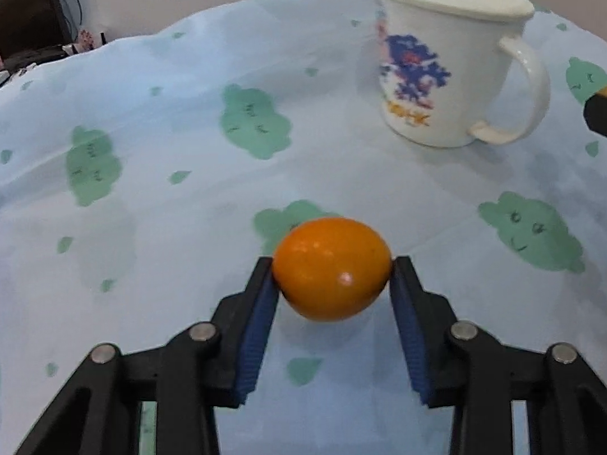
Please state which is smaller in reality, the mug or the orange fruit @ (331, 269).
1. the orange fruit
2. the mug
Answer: 1
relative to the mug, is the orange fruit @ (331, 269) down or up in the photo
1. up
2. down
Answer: 2
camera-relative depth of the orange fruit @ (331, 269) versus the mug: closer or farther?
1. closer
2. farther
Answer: 1
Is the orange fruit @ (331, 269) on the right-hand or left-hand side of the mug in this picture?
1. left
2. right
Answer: 1
